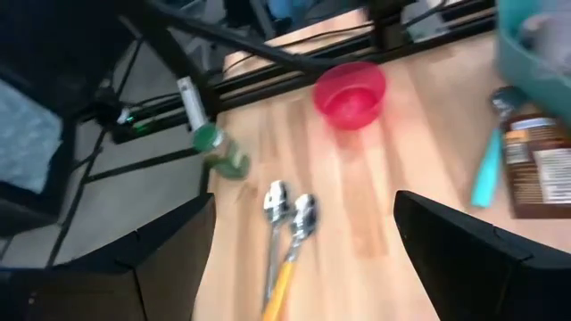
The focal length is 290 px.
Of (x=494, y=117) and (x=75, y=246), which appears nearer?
(x=494, y=117)

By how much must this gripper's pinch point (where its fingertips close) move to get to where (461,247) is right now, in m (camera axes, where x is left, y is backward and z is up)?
(-0.035, 0.036, -0.004)

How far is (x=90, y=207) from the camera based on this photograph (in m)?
1.898

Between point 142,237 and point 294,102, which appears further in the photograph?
point 294,102

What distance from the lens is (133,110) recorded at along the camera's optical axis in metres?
0.695

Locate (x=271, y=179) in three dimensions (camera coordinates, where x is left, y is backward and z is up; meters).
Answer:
(0.020, -0.471, -0.035)

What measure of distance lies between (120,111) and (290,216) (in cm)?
47.9

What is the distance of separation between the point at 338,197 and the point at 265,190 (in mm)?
119

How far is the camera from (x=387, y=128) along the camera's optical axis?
0.444 meters

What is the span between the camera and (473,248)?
0.069 meters

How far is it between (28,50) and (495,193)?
306.1 cm

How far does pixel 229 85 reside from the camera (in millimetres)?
613

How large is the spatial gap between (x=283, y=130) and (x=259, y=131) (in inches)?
1.93

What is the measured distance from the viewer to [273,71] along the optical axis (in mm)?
586

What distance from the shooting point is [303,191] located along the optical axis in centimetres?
43.9

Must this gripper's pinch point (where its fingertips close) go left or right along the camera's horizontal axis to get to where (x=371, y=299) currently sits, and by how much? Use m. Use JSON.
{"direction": "right", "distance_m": 0.090}

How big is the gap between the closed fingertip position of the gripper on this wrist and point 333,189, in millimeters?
321

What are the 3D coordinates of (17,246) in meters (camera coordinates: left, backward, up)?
(1.804, -1.951, -0.602)

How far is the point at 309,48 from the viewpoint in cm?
60.8

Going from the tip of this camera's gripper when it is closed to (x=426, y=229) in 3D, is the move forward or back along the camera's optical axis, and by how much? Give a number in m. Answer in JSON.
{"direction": "back", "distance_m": 0.022}

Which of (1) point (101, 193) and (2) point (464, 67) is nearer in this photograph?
(2) point (464, 67)

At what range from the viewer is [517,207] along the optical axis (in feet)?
1.070

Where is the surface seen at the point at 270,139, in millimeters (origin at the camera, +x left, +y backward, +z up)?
(23, -519, 33)

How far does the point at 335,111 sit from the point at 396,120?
0.103 m

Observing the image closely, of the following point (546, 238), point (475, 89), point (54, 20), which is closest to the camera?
point (546, 238)

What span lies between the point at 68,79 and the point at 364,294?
3.031 meters

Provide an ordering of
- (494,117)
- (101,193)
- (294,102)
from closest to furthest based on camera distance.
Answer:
(494,117) → (294,102) → (101,193)
